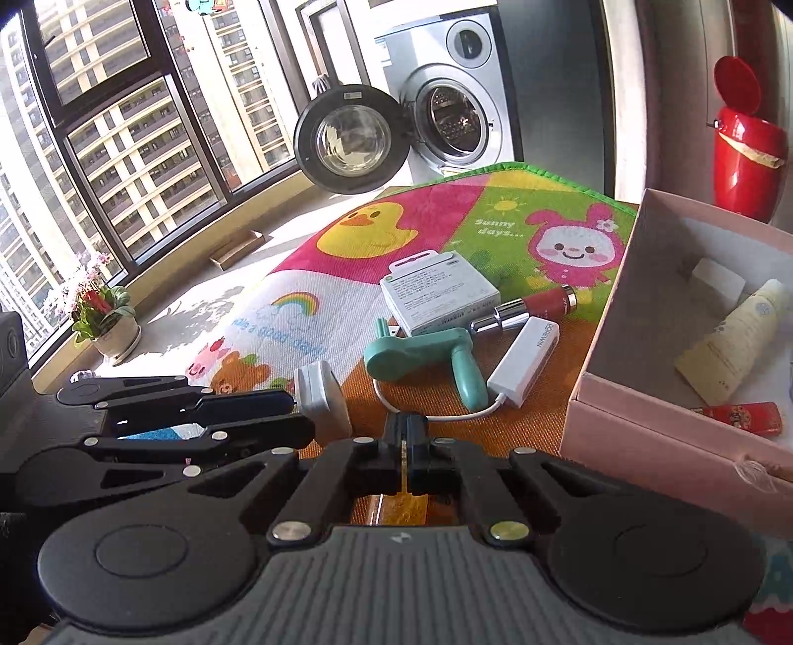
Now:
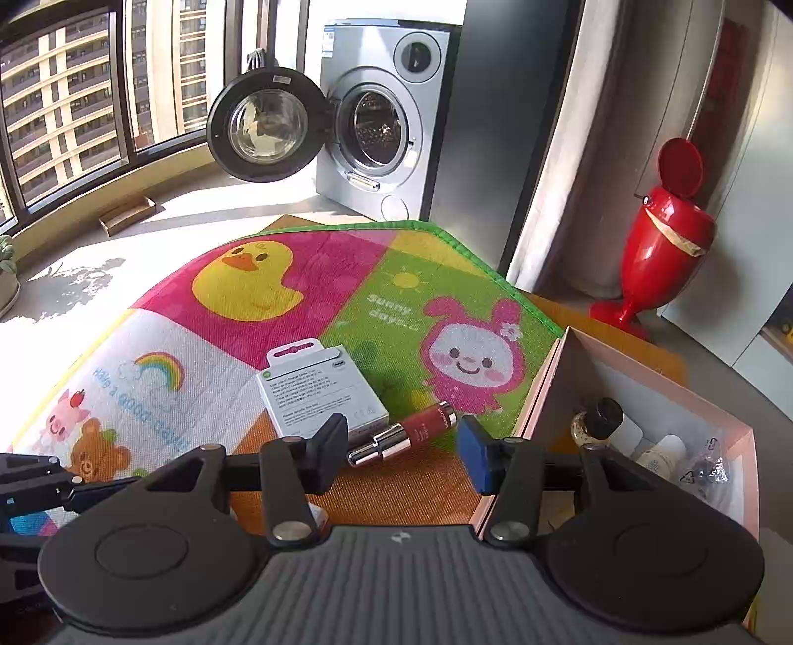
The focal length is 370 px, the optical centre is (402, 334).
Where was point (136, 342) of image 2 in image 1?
[271, 292]
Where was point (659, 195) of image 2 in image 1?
[727, 116]
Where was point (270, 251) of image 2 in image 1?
[381, 209]
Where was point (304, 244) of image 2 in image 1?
[410, 199]
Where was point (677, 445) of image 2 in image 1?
[779, 287]
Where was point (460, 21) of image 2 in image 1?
[493, 2]
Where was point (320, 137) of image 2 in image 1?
[406, 140]
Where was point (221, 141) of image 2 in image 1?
[313, 162]
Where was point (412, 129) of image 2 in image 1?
[487, 111]
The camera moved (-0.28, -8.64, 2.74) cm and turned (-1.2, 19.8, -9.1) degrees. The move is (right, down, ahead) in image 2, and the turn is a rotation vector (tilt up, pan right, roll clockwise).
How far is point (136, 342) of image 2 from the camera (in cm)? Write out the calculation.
Same point in image 1: (271, 292)
Lens distortion: too large to triangulate
Depth ≈ 26.3 cm
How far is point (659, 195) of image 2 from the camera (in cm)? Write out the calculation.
Same point in image 1: (727, 116)
Lens distortion: too large to triangulate
Depth ≈ 81.3 cm
